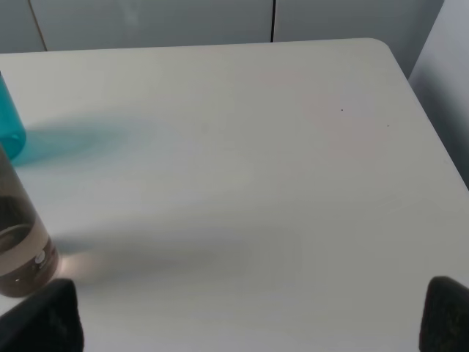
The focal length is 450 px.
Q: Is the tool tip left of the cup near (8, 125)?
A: No
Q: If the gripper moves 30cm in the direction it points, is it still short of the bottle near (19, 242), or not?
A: No
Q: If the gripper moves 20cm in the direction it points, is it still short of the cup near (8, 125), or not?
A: Yes
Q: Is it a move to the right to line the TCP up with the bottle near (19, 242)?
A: No
